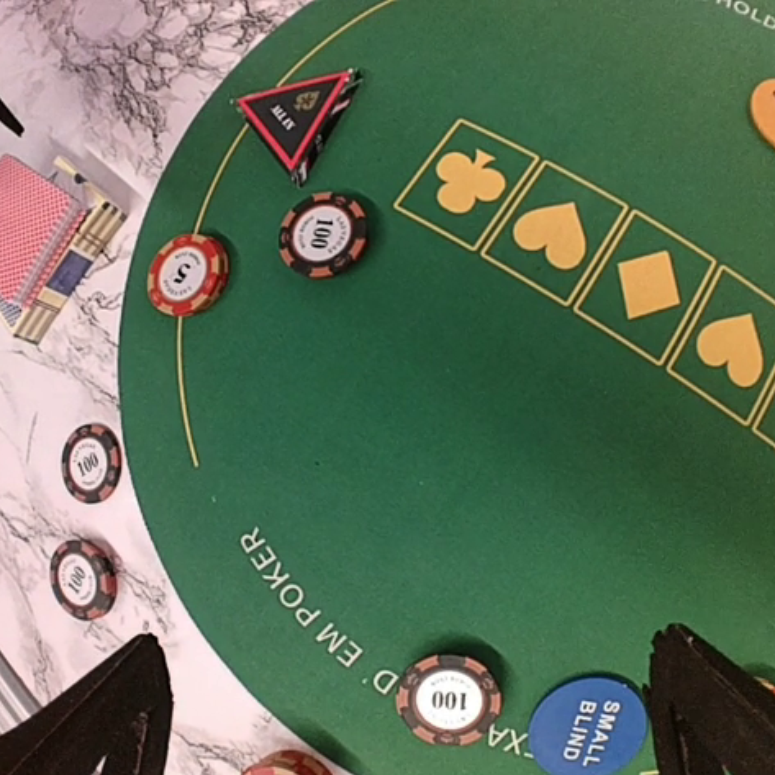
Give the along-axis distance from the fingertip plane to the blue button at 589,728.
50 millimeters
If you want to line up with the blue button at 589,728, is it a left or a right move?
Right
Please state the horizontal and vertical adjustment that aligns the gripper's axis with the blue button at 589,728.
Right by 73 millimeters; down by 119 millimeters
